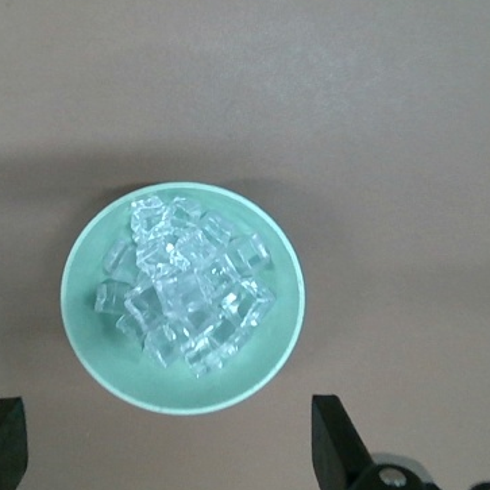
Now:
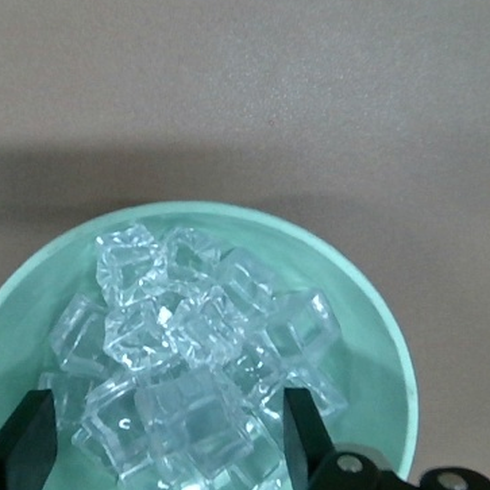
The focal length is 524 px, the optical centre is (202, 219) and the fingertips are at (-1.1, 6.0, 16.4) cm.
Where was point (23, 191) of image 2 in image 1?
[85, 178]
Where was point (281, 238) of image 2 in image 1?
[236, 204]
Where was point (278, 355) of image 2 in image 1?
[234, 269]
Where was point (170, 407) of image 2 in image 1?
[173, 295]
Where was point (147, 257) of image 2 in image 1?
[159, 213]
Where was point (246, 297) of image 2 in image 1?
[215, 236]
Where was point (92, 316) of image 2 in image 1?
[128, 248]
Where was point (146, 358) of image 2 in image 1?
[159, 271]
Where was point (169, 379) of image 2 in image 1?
[172, 281]
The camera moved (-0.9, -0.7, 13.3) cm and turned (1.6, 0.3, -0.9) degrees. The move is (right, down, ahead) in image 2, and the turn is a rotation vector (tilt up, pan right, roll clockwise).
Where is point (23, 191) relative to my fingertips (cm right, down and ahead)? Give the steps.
In image 1: (85, 178)
Lens distortion: small
With the camera's turn undone = (85, 178) rotated by (-1.6, -0.3, 0.9) degrees = (83, 191)
Parallax in x = 83 - 23 = 60 px
Pixels from centre = 83 - 202 = -119 px
Depth = (focal length · move right - pixels from centre · move ahead) / parallax = (524 · (-0.9) - (-119) · 13.3) / 60 = (-471.6 - (-1582.7)) / 60 = 1111.1 / 60 = 18.5 cm
Right of the camera = (x - centre x) · depth / focal length = (23 - 202) · 18.5 / 524 = -6.3 cm
Down from the camera = (y - centre y) · depth / focal length = (191 - 219) · 18.5 / 524 = -1.0 cm
Offset = (right, down, depth) - fingertips = (-6.3, -1.0, 18.5) - (-1.1, 6.0, 16.4) = (-5.2, -7.0, 2.1) cm
Would closing now pinch that exact spot? no
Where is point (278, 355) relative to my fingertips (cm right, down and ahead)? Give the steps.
In image 1: (234, 269)
Lens distortion: small
With the camera's turn undone = (234, 269) rotated by (-1.6, -0.3, 0.9) degrees = (230, 284)
Parallax in y = 284 - 355 = -71 px
Pixels from centre = 284 - 219 = 65 px
Depth = (focal length · move down - pixels from centre · move ahead) / parallax = (524 · (-0.7) - 65 · 13.3) / (-71) = (-366.8 - 864.5) / (-71) = -1231.3 / (-71) = 17.3 cm
Right of the camera = (x - centre x) · depth / focal length = (278 - 202) · 17.3 / 524 = 2.5 cm
Down from the camera = (y - centre y) · depth / focal length = (355 - 219) · 17.3 / 524 = 4.5 cm
Offset = (right, down, depth) - fingertips = (2.5, 4.5, 17.3) - (-1.1, 6.0, 16.4) = (3.6, -1.5, 0.9) cm
Would closing now pinch that exact spot? maybe
